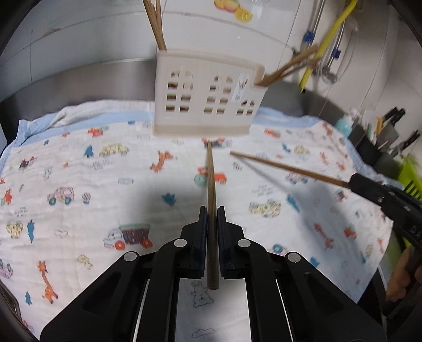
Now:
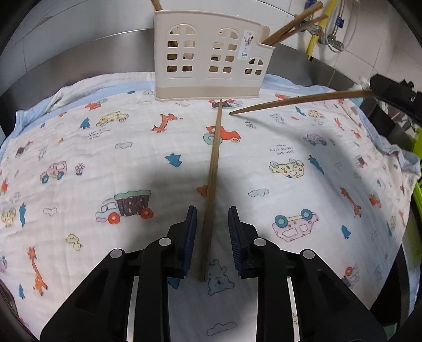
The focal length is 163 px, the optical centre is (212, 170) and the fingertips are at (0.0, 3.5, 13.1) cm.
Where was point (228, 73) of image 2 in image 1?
[221, 114]
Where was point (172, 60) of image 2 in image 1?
[171, 100]
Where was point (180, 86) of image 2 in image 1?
[176, 124]
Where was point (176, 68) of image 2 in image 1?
[174, 107]
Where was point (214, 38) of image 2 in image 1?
[211, 82]
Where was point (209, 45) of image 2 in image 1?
[205, 88]
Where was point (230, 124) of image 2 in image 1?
[219, 165]
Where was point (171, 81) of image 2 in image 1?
[169, 120]
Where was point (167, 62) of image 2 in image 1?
[166, 101]
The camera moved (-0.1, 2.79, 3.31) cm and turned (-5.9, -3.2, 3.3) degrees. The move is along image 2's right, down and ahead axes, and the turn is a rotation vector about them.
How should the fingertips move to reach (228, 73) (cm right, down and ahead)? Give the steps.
Same point in image 1: (221, 114)
Lens distortion: too large to triangulate
Depth ≈ 22.0 cm
Right of the camera ≈ 2.4 cm
Down from the camera ≈ -15.1 cm
From the fingertips = (right, down, depth) - fingertips = (2.4, -15.1, 22.0) - (0.0, 3.5, 13.1) = (2.4, -18.6, 8.9) cm
Between the fingers? no
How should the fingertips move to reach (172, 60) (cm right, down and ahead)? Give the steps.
Same point in image 1: (171, 100)
Lens distortion: too large to triangulate
Depth ≈ 18.1 cm
Right of the camera ≈ -5.5 cm
Down from the camera ≈ -15.1 cm
From the fingertips = (right, down, depth) - fingertips = (-5.5, -15.1, 18.1) - (0.0, 3.5, 13.1) = (-5.5, -18.6, 5.0) cm
Between the fingers? no
